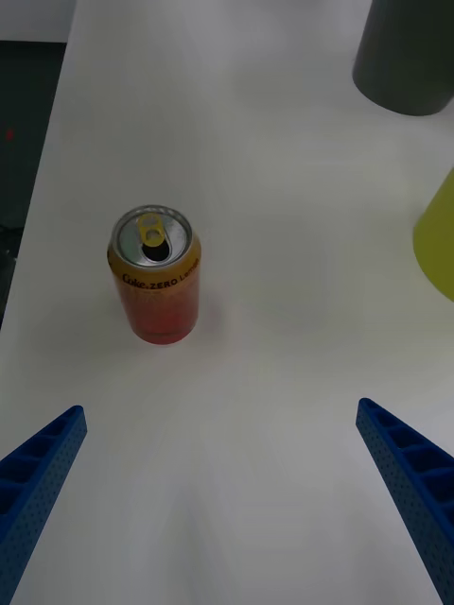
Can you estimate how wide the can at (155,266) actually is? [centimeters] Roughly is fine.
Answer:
6
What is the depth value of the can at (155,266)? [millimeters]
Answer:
240
